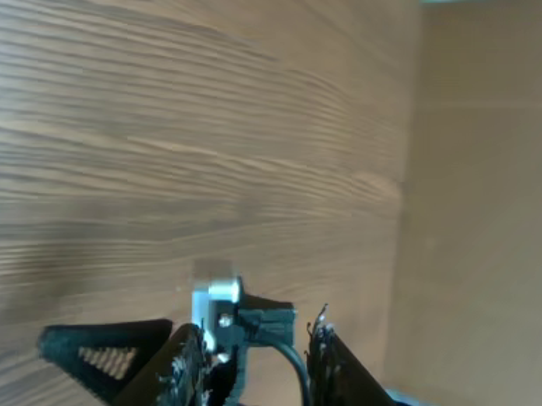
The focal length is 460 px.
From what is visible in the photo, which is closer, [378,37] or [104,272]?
[104,272]

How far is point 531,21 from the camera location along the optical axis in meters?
0.828

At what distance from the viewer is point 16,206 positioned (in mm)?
313

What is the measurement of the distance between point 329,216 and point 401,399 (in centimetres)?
49.7

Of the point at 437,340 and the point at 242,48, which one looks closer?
the point at 242,48

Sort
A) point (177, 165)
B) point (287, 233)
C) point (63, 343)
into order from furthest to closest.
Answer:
point (287, 233), point (177, 165), point (63, 343)

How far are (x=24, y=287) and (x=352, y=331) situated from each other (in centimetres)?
61.1

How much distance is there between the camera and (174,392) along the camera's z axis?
0.239 ft

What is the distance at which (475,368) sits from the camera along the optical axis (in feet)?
2.877

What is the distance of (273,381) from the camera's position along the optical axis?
623 mm

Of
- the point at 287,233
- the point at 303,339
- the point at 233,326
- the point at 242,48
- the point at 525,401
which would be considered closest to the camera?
the point at 233,326

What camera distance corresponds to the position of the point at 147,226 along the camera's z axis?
410 millimetres

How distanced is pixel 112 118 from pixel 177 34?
10.5 cm

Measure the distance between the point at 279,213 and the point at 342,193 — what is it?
0.580 feet

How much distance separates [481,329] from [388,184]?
325 millimetres

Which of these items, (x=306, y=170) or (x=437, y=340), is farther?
(x=437, y=340)

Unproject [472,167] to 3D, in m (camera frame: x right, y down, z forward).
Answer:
(0.391, -0.070, 0.886)

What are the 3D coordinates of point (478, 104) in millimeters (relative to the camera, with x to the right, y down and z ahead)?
(402, -192, 882)

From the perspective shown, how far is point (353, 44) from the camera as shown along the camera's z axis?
2.294ft

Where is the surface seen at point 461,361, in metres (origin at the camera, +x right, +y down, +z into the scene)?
(0.368, 0.307, 0.892)

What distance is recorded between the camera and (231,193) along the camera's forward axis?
0.502 meters

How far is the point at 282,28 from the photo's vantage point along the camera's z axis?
1.781 ft
